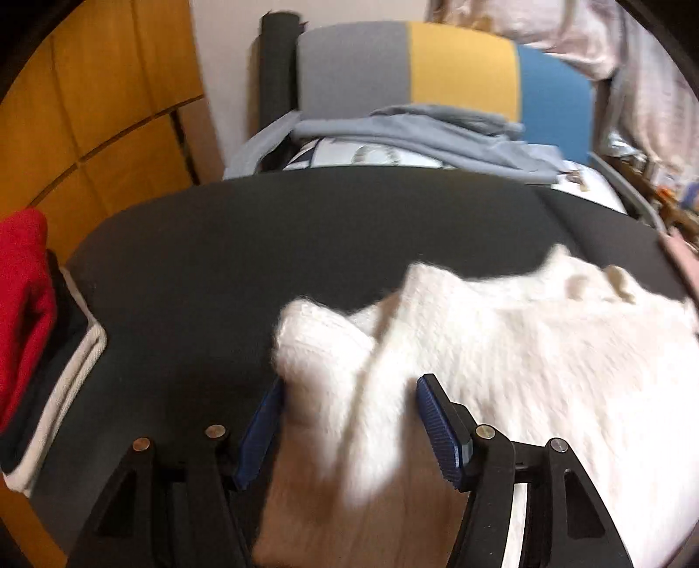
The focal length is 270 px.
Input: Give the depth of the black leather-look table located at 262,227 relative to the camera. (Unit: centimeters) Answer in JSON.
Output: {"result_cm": 26.4}
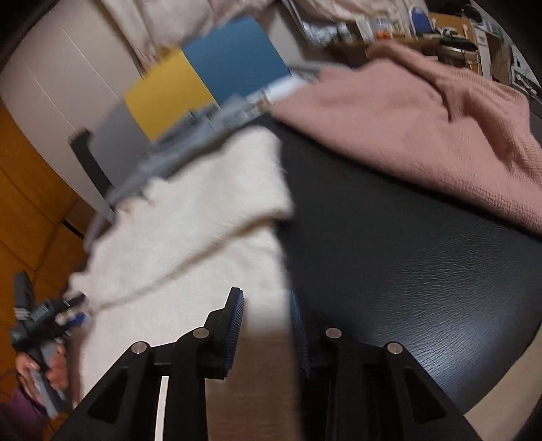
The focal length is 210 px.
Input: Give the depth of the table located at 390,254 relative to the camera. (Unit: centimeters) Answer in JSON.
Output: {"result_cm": 12.6}
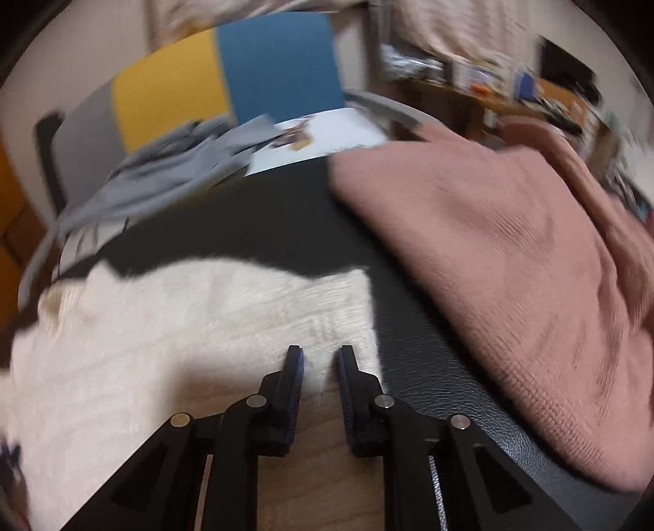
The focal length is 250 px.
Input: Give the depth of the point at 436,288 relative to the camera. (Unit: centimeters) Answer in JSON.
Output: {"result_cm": 14.5}
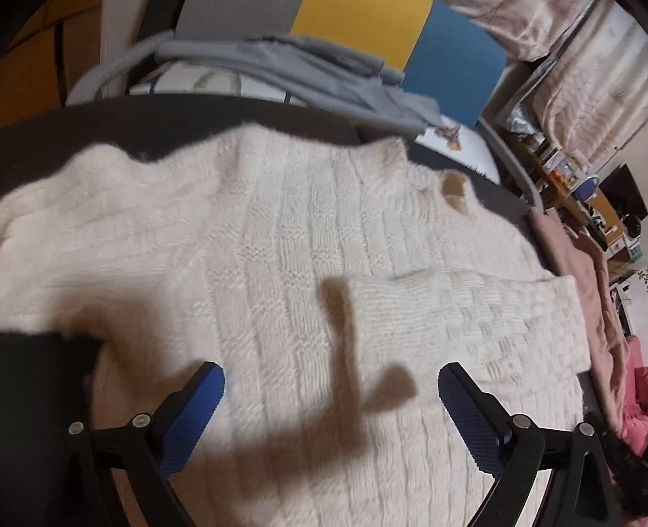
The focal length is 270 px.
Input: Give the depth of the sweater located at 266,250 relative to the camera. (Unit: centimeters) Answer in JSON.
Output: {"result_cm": 15.7}
